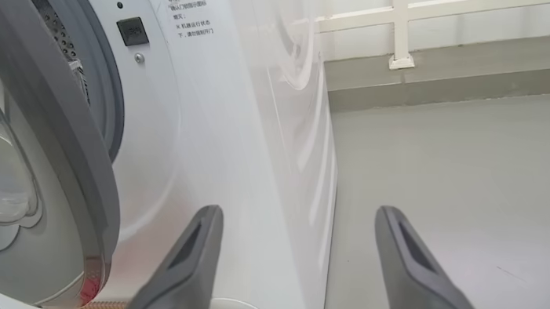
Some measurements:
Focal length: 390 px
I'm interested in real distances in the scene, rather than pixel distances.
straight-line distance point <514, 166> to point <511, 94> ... 34.8 centimetres
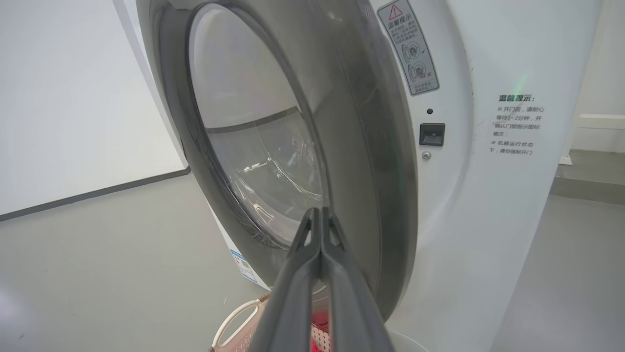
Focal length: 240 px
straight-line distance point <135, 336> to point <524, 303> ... 98.8 centimetres
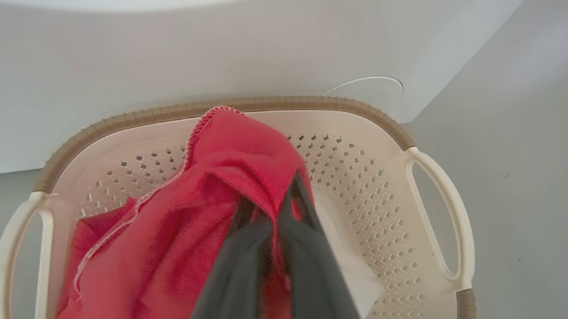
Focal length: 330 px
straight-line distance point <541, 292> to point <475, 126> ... 24.4 centimetres
